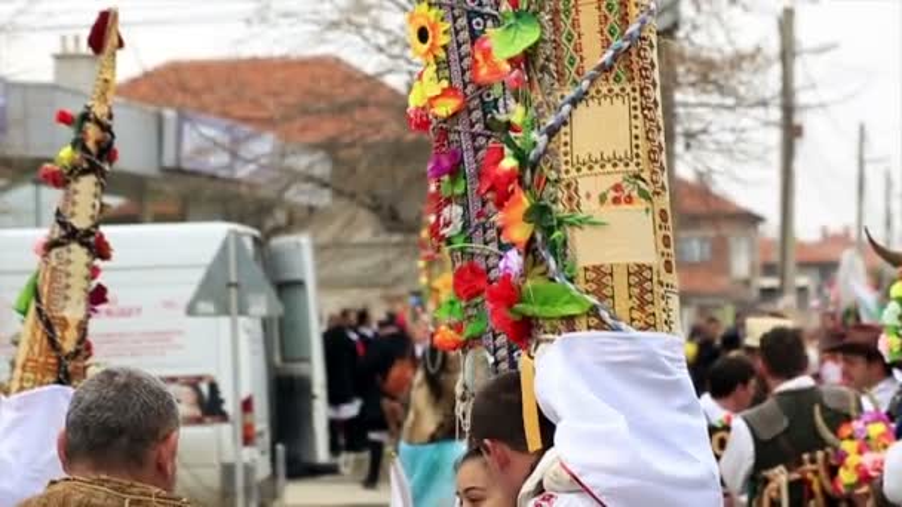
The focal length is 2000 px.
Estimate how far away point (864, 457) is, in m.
8.242
